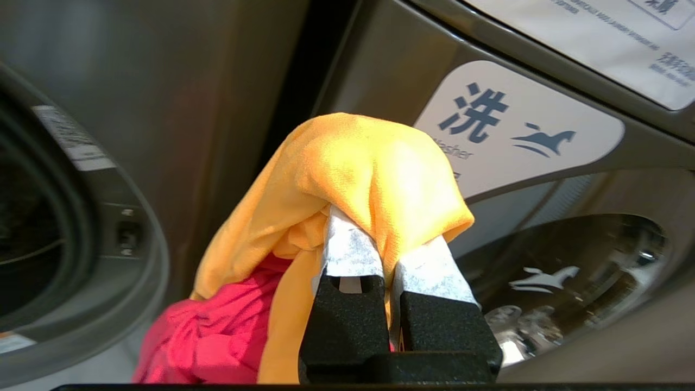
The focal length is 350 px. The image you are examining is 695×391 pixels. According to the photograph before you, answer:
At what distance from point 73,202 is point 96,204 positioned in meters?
0.02

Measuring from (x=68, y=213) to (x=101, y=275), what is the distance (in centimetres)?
8.3

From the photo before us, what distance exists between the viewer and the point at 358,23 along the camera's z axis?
20.2 centimetres

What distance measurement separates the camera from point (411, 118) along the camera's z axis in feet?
0.80

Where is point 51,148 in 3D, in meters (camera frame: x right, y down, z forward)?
(-0.219, -0.036, 0.254)

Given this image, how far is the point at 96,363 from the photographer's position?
40.9 centimetres

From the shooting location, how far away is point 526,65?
22.2 cm

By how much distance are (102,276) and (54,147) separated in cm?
14.9

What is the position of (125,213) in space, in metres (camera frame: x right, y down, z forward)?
(-0.201, 0.015, 0.311)

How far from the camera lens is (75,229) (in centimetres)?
30.0

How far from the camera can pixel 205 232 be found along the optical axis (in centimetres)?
30.2

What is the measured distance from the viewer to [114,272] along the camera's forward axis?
34.4 cm

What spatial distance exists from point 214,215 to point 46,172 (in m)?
0.13

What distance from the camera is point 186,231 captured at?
28.9 centimetres

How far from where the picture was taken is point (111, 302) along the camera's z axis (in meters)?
0.37

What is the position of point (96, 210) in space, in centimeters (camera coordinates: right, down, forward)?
(-21.7, 1.2, 29.8)
